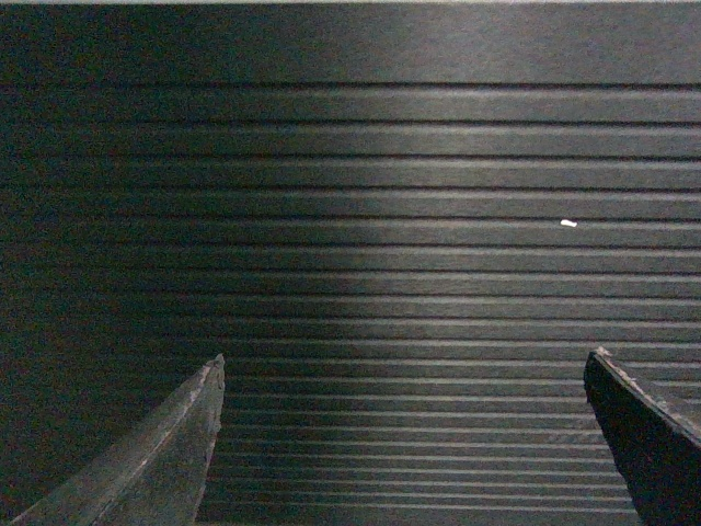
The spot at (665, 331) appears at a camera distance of 0.344m.
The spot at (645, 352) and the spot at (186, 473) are 0.375m apart.
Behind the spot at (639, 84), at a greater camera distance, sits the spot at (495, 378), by 0.120m.
